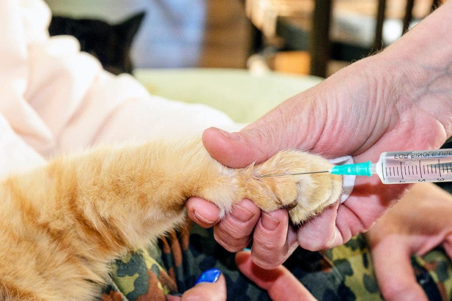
Question: What depth does the camera see the needle at?
A) 104.8 cm
B) 57.7 cm
C) 17.5 cm
D) 31.8 cm
Answer: D)

